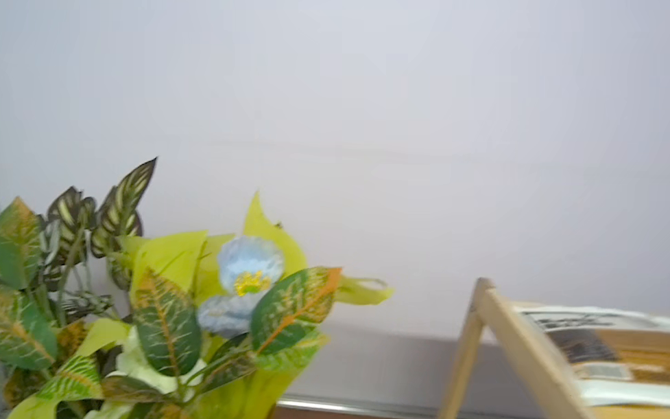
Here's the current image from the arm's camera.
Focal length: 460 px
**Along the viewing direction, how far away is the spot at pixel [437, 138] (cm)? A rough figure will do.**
51 cm

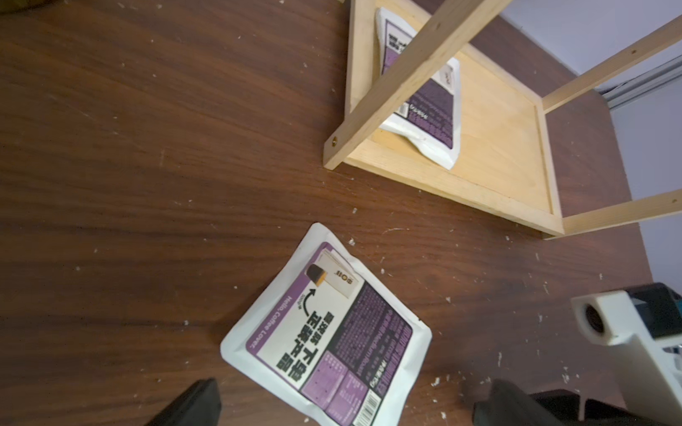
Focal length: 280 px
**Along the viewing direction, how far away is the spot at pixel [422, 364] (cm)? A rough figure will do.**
21 cm

